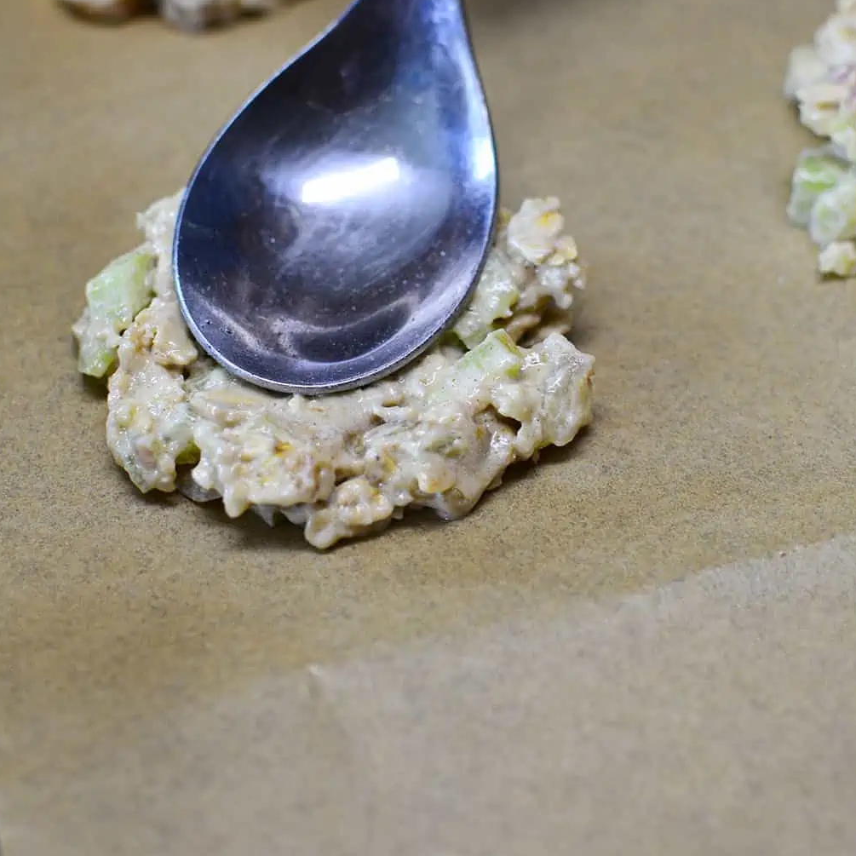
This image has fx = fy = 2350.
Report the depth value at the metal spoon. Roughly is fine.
12 inches
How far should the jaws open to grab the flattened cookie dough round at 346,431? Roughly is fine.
2 inches
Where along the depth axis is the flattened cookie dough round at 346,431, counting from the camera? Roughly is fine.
11 inches
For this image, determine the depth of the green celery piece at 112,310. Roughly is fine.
12 inches
